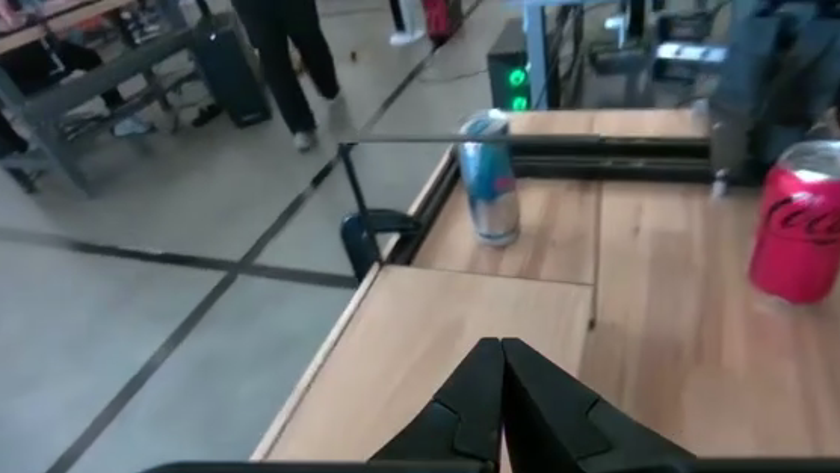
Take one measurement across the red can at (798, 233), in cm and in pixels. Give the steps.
True size ≈ 12.6 cm
Endpoints: (773, 294), (838, 141)
Apparent size = √((838 - 773)² + (294 - 141)²) = 166 px
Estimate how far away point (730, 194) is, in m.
0.533
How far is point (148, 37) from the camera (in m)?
3.258
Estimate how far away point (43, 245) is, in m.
2.487
